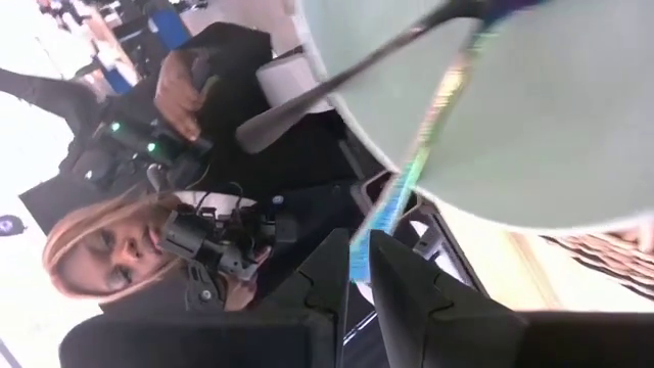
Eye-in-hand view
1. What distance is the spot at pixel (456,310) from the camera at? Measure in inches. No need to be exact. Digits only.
2
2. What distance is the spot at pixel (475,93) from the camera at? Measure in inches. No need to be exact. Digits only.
5
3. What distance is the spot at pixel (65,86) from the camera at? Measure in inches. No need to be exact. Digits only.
18
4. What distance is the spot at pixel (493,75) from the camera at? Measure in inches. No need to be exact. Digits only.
5
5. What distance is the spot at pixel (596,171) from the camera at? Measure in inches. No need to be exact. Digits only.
4
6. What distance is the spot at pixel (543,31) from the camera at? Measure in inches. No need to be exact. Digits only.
4
